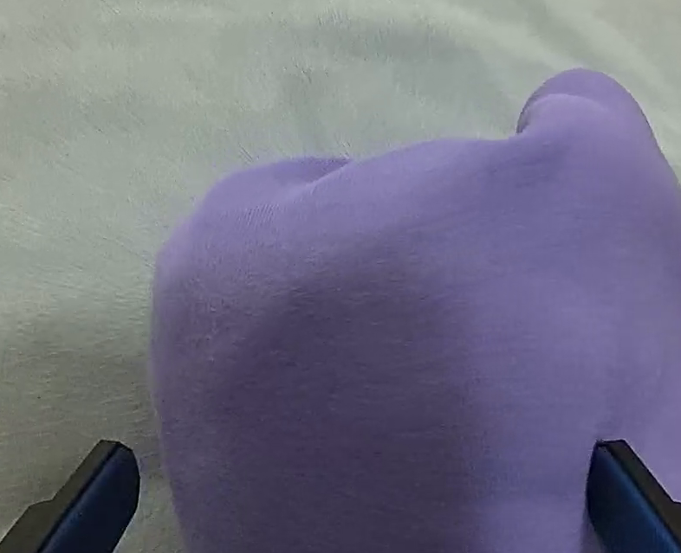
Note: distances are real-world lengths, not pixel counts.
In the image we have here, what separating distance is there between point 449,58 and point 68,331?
199 millimetres

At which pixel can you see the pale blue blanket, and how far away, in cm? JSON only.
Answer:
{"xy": [54, 57], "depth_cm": 16.4}

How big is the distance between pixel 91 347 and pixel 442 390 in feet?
0.308

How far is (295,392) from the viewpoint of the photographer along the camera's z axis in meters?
0.111

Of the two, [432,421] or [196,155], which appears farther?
[196,155]

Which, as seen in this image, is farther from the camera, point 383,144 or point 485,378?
point 383,144

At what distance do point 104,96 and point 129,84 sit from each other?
10mm

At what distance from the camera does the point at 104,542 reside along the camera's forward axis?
91 millimetres

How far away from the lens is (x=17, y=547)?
0.069 meters

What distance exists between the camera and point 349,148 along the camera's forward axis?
0.190 m

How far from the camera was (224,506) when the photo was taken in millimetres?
109

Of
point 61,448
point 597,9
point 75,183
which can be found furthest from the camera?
point 597,9

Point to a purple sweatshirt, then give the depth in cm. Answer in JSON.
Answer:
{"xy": [426, 403], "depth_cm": 10.6}

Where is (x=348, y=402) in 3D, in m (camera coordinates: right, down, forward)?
(0.002, 0.026, 0.108)

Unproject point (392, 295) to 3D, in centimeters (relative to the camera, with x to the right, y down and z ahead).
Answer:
(1.1, 0.4, 11.2)

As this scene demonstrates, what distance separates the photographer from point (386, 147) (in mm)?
196

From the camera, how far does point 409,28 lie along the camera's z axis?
232 millimetres

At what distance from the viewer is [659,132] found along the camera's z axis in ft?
0.935

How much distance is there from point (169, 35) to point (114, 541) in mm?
174
